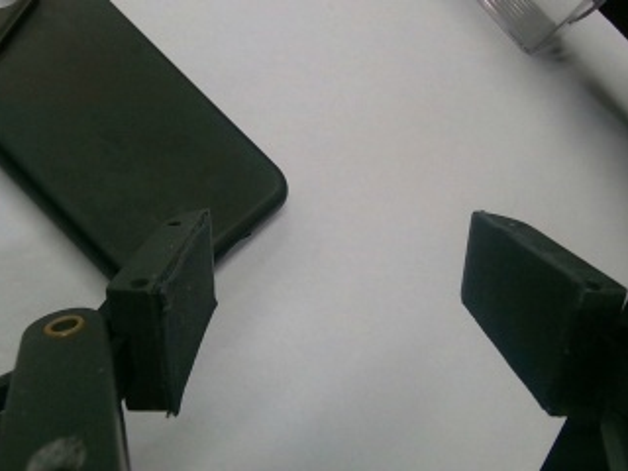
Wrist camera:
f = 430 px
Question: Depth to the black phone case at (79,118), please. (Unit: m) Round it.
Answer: Roughly 0.14 metres.

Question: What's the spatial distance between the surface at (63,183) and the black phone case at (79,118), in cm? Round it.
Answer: Looks like 3 centimetres.

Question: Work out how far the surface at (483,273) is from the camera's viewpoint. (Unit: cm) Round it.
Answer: 10 centimetres from the camera.

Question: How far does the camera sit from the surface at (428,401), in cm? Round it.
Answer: About 17 centimetres from the camera.

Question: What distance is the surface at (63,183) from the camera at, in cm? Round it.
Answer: About 13 centimetres.

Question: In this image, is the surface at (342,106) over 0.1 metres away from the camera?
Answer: Yes

